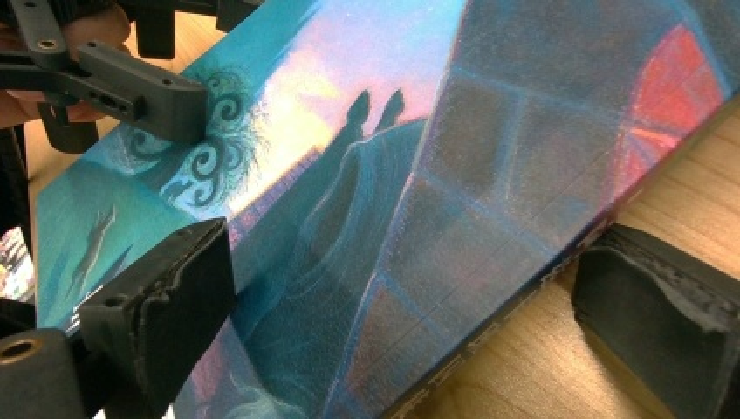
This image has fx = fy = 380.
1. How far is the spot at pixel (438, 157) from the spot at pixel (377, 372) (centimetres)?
~5.1 cm
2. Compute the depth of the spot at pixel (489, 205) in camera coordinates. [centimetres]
~8.4 cm
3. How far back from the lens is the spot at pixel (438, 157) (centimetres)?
~9.3 cm
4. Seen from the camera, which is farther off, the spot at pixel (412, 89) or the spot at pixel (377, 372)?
the spot at pixel (412, 89)
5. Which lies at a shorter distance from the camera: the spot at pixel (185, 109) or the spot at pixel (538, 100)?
the spot at pixel (538, 100)
